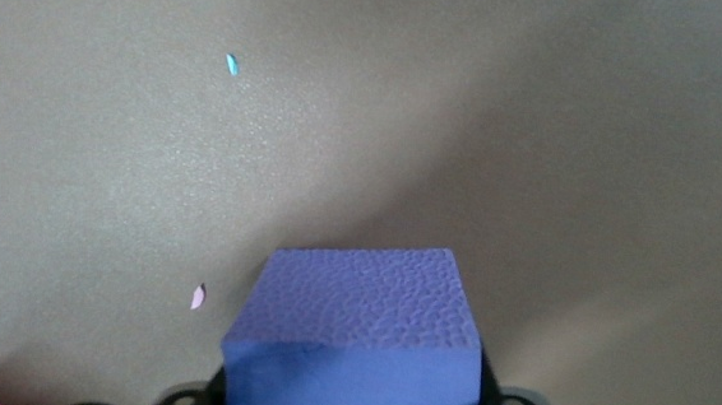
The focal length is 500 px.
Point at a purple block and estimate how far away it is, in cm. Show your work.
Pixel: (351, 348)
Opposite edges: (226, 367), (480, 367)
Span in pixels = 480 - 226 = 254 px
True span ≈ 5.8 cm
Depth = focal length · true span / span in pixels = 500 · 5.8 / 254 = 11.4 cm
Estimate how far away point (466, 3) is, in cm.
14.9
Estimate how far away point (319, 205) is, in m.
0.162
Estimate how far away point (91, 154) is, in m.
0.155
